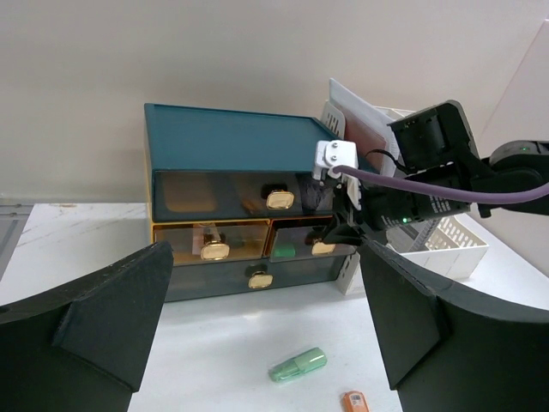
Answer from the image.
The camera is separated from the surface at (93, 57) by 566 millimetres.
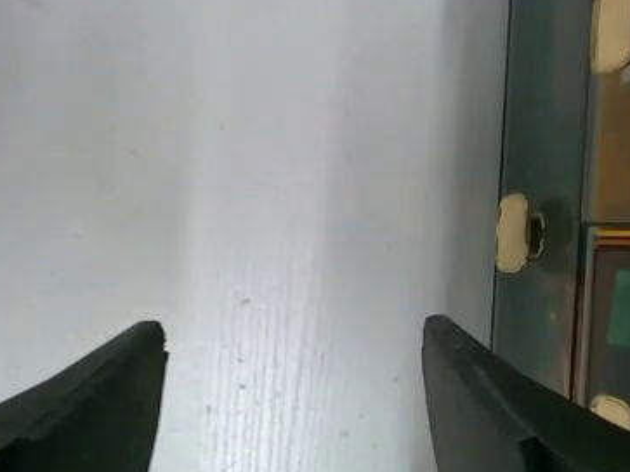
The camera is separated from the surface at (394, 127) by 367 millimetres.
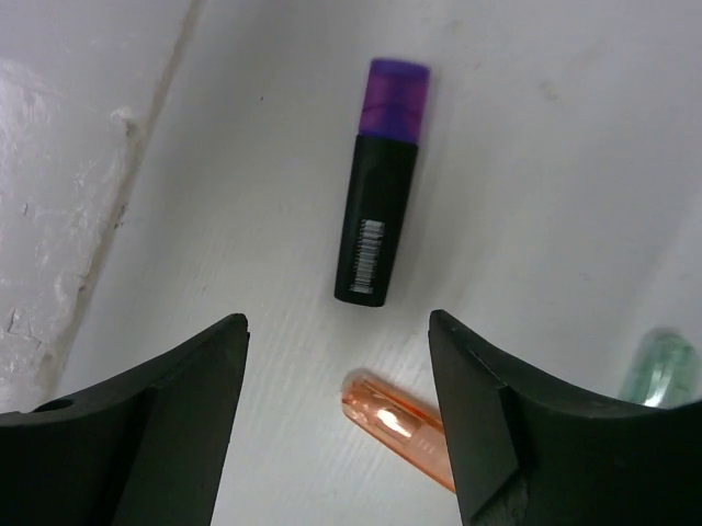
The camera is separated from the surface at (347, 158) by 195 millimetres.
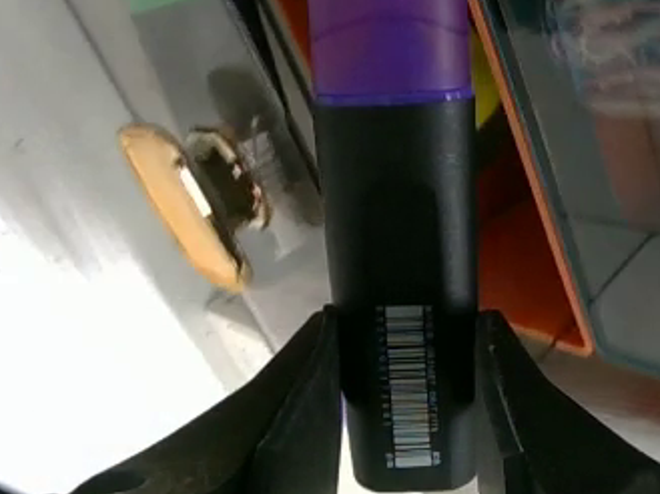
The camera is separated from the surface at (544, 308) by 208 millimetres.
